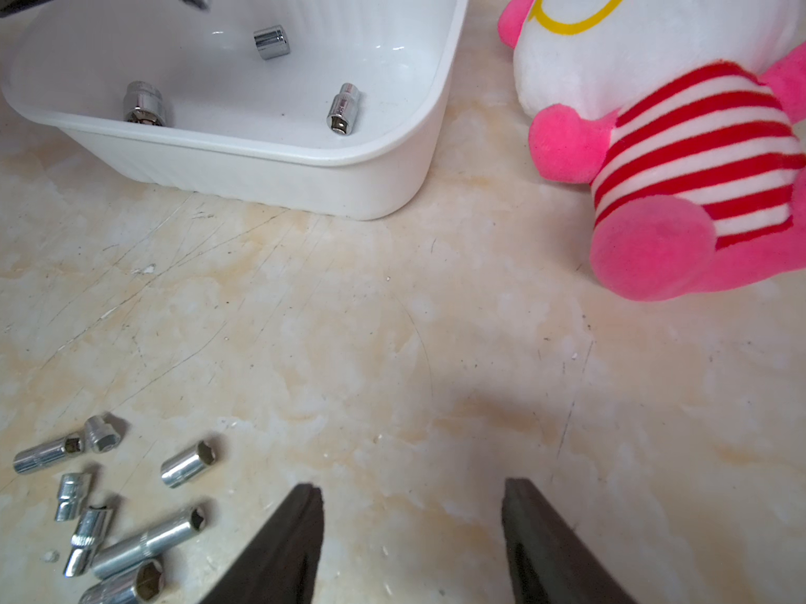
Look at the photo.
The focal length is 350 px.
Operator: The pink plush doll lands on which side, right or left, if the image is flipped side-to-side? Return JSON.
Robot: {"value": "left"}
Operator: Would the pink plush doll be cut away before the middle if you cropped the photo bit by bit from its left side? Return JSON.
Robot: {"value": "no"}
